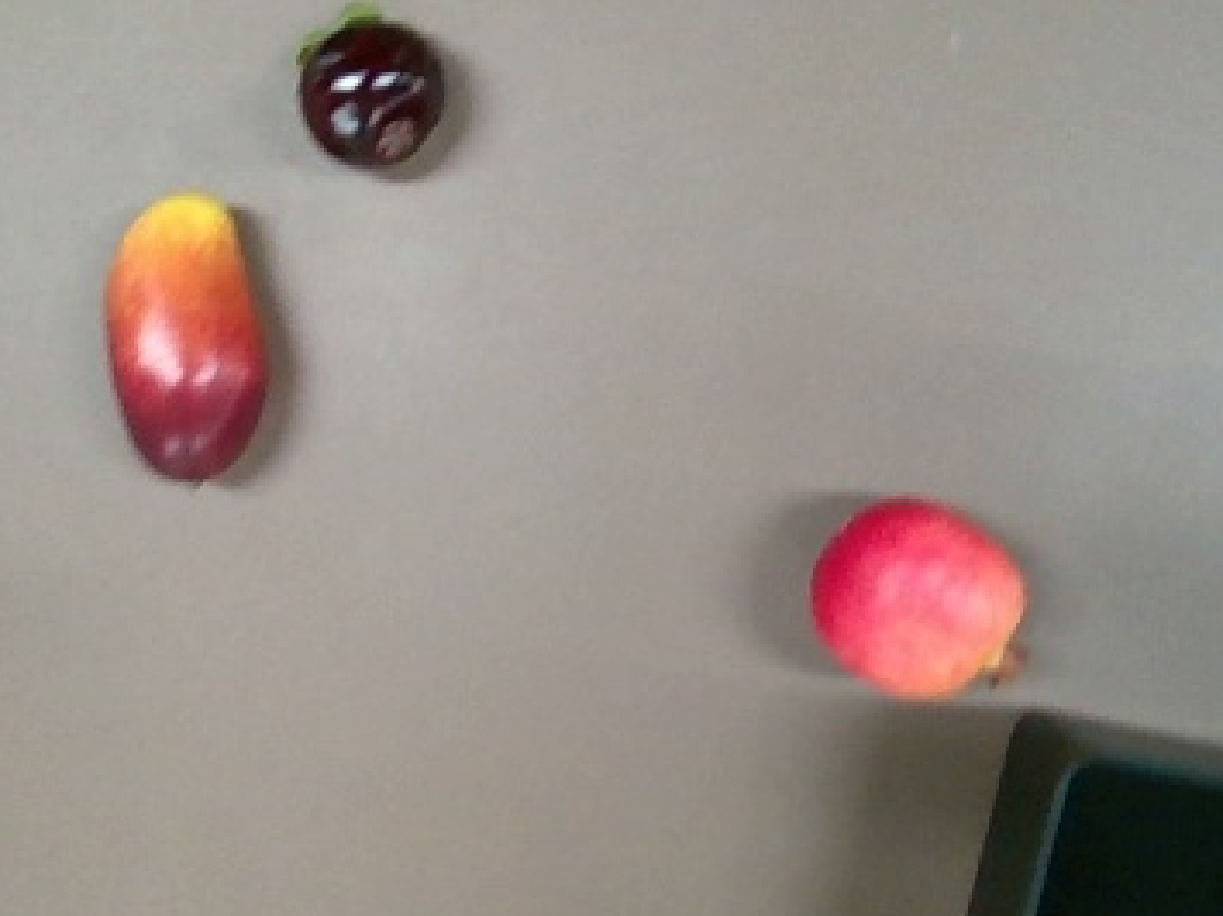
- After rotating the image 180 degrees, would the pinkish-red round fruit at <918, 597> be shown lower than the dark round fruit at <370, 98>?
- no
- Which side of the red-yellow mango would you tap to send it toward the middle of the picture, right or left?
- left
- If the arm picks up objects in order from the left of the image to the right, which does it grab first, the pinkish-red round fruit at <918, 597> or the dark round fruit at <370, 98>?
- the dark round fruit
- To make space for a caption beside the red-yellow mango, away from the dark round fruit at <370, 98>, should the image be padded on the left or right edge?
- left
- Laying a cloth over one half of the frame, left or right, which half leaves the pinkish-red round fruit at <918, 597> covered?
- right
